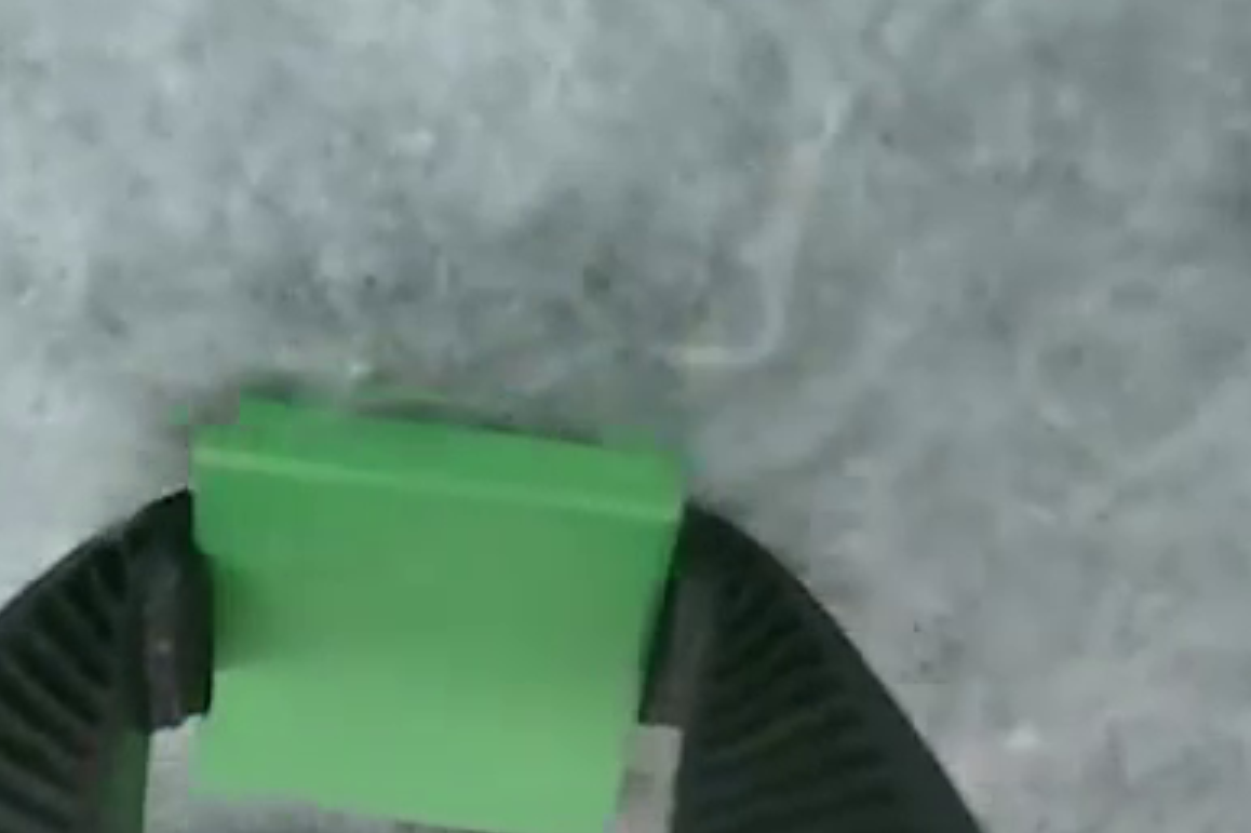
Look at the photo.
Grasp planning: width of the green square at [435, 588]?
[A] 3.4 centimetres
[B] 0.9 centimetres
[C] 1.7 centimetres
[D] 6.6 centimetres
[A] 3.4 centimetres
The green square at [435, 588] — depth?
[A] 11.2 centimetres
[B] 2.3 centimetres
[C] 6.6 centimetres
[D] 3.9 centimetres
[A] 11.2 centimetres
